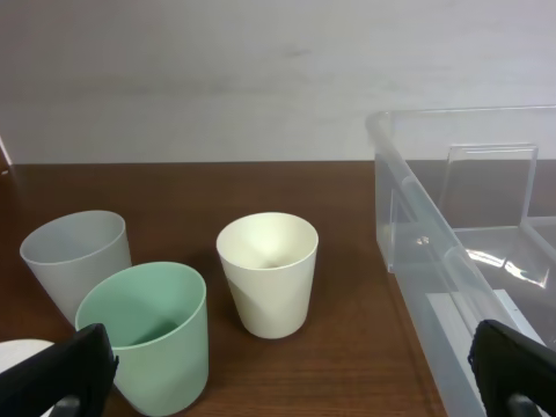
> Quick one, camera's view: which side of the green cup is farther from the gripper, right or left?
Left.
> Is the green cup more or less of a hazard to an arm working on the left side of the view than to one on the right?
More.
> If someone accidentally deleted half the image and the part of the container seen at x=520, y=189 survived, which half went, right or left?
Left.
